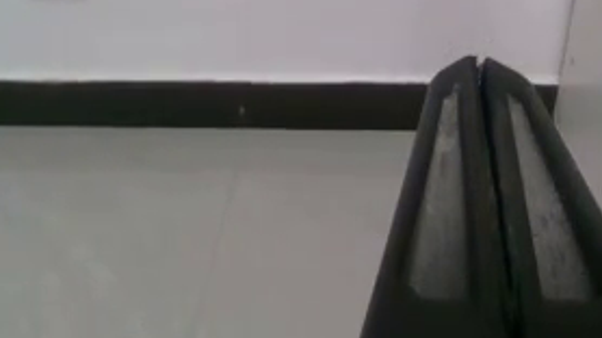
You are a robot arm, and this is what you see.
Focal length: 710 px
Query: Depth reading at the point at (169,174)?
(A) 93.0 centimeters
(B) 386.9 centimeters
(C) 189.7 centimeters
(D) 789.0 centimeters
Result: A
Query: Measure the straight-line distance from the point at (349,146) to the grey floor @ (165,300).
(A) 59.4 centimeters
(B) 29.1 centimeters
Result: B
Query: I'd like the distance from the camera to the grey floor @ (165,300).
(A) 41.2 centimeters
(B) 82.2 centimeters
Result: B
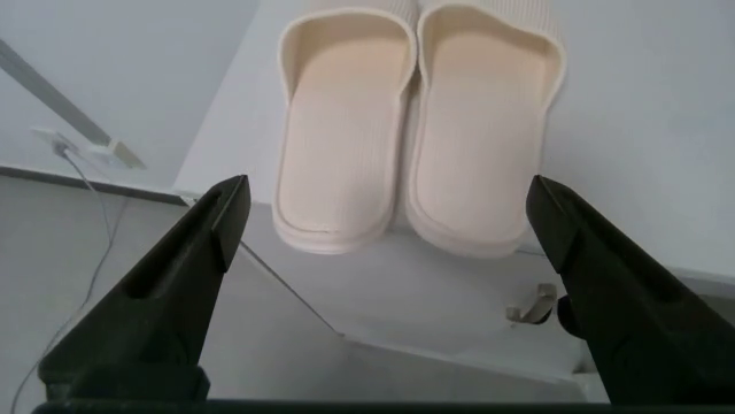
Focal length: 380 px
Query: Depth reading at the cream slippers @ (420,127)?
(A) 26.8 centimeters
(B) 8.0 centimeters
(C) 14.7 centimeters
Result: A
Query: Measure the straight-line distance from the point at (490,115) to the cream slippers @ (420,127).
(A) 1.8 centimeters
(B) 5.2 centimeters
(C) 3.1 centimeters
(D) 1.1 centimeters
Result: B
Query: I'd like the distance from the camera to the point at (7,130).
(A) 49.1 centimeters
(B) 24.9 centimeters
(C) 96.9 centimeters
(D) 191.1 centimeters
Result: C
